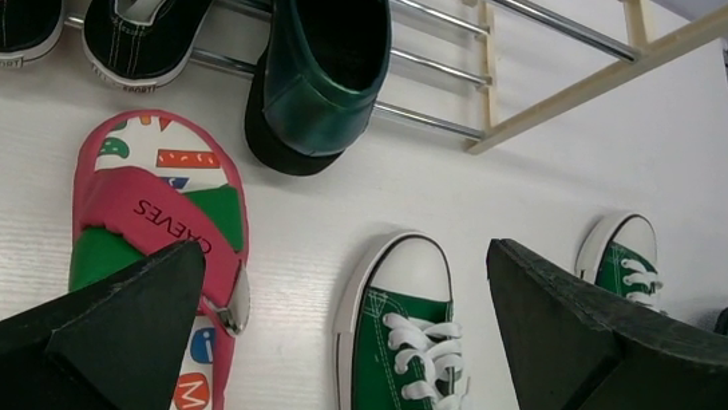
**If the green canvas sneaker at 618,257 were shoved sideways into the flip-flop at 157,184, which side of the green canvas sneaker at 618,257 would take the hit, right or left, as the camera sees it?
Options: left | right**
left

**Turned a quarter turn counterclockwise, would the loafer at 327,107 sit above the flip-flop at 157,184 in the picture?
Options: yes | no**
yes

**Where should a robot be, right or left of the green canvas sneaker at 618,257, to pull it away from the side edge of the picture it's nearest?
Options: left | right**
left

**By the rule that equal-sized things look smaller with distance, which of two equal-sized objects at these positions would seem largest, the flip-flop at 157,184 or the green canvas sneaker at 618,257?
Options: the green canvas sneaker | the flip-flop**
the flip-flop

